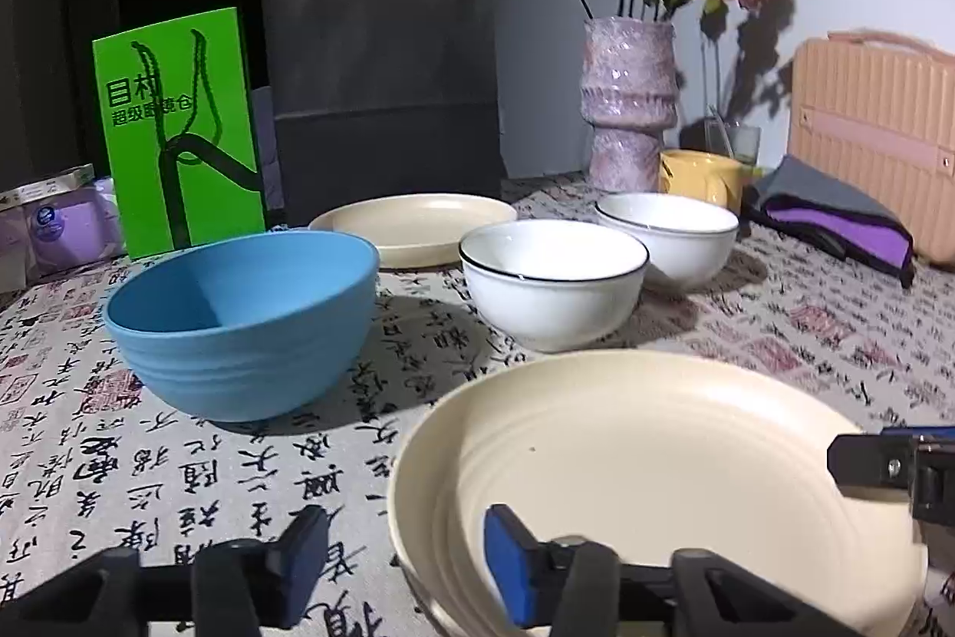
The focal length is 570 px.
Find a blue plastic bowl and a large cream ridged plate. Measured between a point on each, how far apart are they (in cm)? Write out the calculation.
Blue plastic bowl: pixel (237, 331), depth ≈ 23.4 cm
Large cream ridged plate: pixel (641, 453), depth ≈ 23.6 cm
Difference in the image plane ≈ 18.2 cm
Depth difference = 23.6 - 23.4 = 0.2 cm
Distance = √(difference in the image plane² + depth difference²) = √(18.2² + 0.2²) = 18.2 cm
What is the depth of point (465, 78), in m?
0.594
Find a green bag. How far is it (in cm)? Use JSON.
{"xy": [172, 82], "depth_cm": 55.3}
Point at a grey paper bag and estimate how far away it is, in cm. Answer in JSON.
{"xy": [377, 37], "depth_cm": 57.0}
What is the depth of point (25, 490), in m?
0.258
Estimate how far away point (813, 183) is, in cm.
51.3
